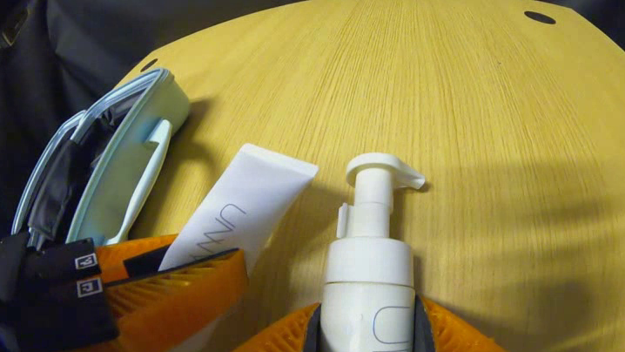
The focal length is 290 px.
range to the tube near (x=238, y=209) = 14 centimetres
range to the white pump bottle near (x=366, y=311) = 10 centimetres
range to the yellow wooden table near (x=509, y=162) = 16 centimetres
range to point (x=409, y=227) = 16 centimetres
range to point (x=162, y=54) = 64 centimetres
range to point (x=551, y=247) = 12 centimetres
